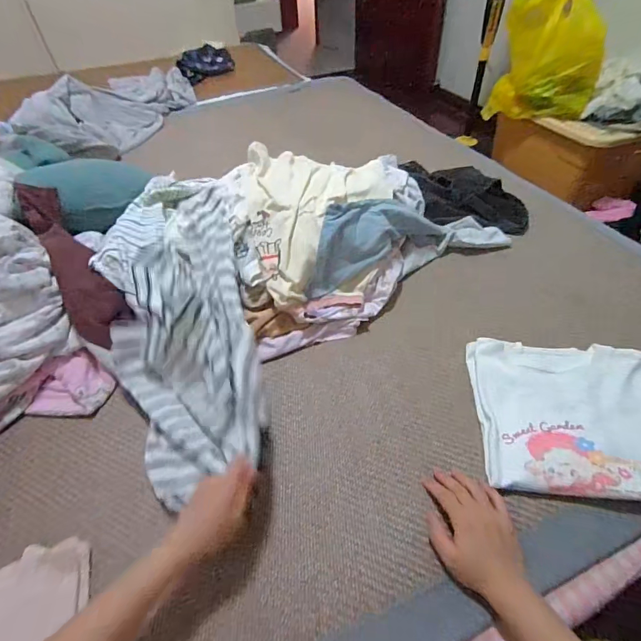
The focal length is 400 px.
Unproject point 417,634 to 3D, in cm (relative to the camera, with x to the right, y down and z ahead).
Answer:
(10.2, 33.0, 41.5)

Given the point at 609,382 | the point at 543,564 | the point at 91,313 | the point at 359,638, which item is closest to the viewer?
the point at 359,638

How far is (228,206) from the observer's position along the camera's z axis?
716mm

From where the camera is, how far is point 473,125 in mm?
2311

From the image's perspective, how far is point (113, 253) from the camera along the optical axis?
716 mm

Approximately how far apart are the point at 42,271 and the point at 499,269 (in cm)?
84.7

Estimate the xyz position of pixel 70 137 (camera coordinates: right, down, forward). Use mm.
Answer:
(-754, -553, 1196)

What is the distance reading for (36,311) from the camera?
645 mm

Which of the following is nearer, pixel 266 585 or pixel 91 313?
pixel 266 585

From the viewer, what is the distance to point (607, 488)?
18.89 inches

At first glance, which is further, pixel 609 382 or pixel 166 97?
pixel 166 97

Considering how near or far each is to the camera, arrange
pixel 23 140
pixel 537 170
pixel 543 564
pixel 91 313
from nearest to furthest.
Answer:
pixel 543 564, pixel 91 313, pixel 23 140, pixel 537 170

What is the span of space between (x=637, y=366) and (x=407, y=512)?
42.4 centimetres

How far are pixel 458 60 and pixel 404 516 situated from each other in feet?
8.249

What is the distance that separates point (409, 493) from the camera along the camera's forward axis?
0.510 metres

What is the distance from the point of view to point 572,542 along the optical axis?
0.465 m

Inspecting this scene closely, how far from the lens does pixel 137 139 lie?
1380 mm

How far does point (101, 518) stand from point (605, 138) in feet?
6.489

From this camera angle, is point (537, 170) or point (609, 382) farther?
point (537, 170)

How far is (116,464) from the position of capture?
0.574m

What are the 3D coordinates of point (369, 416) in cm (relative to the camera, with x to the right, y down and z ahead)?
(7.4, 14.6, 60.1)

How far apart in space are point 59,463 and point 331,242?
1.779 feet

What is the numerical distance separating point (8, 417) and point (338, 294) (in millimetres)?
568
